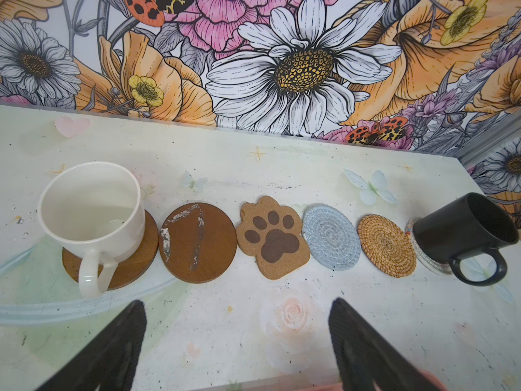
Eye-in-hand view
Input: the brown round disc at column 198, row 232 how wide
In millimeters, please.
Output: About 106 mm
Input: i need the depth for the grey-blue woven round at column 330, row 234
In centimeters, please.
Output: About 36.6 cm
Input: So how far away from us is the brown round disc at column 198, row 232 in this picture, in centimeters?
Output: About 31.5 cm
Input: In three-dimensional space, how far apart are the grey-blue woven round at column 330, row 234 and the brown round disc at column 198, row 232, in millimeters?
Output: About 217 mm
